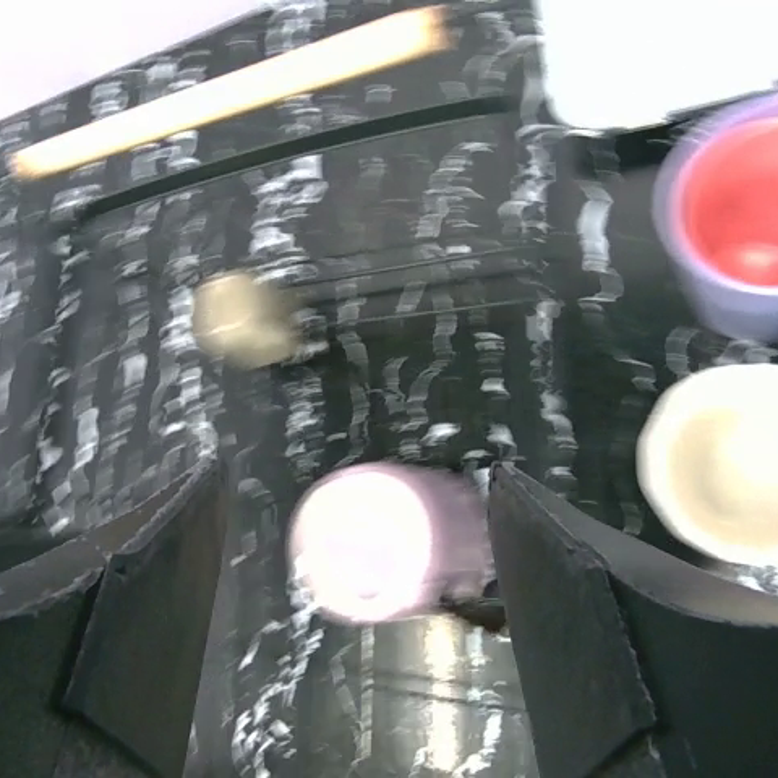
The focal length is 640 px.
position of the mauve cup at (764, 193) wrt camera, x right, y down, z forward, units cm?
(19.2, -9.6, 29.9)
Vector, fingertips to the mug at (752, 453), camera axes x right, y down, z forward, cm.
(21.2, 1.1, 18.8)
